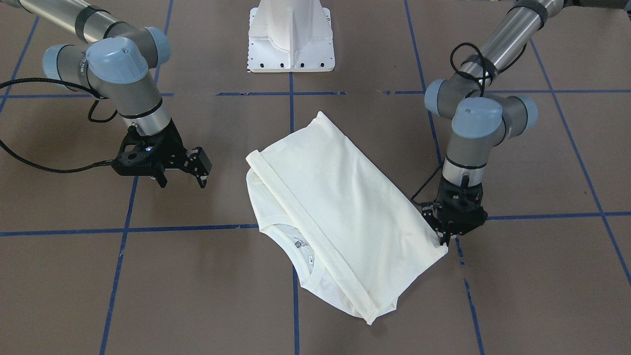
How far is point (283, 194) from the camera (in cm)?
85.8
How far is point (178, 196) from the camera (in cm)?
84.9
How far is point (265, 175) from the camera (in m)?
0.87
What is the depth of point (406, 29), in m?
1.13
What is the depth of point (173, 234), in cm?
81.1
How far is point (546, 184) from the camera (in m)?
0.92
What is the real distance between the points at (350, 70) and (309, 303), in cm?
68.7
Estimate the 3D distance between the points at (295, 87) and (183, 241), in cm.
53.1
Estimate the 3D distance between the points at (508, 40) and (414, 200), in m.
0.41
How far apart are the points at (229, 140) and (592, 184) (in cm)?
98.9
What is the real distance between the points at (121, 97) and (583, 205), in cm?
108.5
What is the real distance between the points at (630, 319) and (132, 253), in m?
1.15
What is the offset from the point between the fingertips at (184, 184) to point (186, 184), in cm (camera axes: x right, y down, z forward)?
-3.9, 0.0, 11.0
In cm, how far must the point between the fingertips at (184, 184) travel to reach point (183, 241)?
14.6
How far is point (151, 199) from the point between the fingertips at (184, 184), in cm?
15.2
